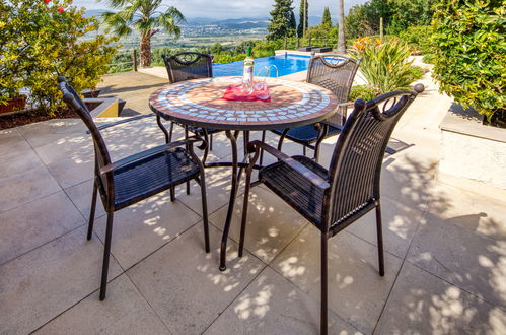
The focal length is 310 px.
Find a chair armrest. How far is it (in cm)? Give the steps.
Location: (146, 154)
Endpoints: (100, 170), (199, 138)
Size in the image = √((199 − 100)² + (170 − 138)²) = 104 px
Actual size ≈ 44.6 cm
Distance = focal length × actual size / size in the image = 310 × 44.6 / 104 = 132.9 cm
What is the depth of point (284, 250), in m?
1.763
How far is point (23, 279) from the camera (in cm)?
155.4
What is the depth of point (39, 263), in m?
1.641
